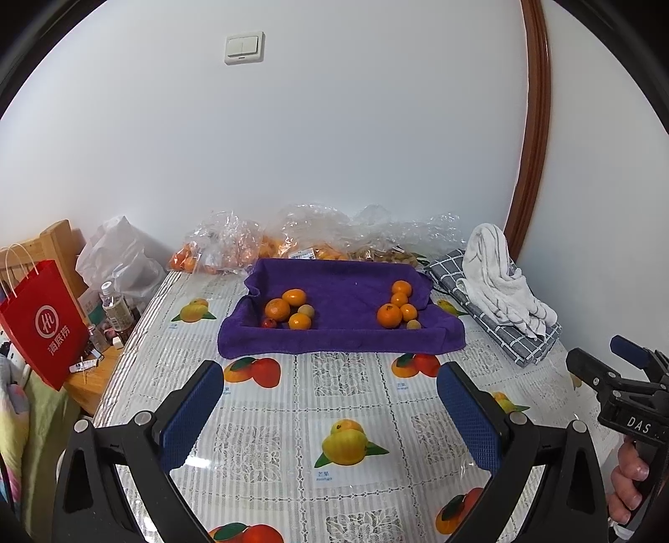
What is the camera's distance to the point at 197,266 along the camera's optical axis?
1.657ft

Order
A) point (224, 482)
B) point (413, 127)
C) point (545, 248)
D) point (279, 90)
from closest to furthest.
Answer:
point (224, 482)
point (279, 90)
point (413, 127)
point (545, 248)

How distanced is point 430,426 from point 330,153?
22.29 inches

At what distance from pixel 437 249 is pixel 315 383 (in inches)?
17.63

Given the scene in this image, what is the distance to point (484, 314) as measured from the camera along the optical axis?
16.97 inches

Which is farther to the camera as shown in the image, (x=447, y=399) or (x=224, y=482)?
(x=224, y=482)

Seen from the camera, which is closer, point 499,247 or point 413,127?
point 499,247

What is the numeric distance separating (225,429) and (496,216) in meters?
0.84

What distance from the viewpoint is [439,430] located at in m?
0.27

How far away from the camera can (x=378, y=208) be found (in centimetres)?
54.3

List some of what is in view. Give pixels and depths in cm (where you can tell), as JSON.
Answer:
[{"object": "small red fruit", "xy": [268, 323], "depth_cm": 38.9}, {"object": "red paper bag", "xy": [45, 321]}, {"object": "pale round fruit", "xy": [306, 310], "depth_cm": 41.6}, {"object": "purple towel", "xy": [343, 292], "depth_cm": 49.8}, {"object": "white striped towel", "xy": [501, 280], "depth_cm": 42.5}]

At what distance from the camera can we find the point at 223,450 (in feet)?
0.78

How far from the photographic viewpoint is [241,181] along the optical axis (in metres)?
0.55

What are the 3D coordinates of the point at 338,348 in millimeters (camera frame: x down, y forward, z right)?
(88, 378, 12)

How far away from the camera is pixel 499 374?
346mm

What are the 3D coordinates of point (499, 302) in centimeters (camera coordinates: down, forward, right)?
(2.4, 42.2, 32.7)

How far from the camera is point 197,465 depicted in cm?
21.2

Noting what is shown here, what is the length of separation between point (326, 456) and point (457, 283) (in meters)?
0.42
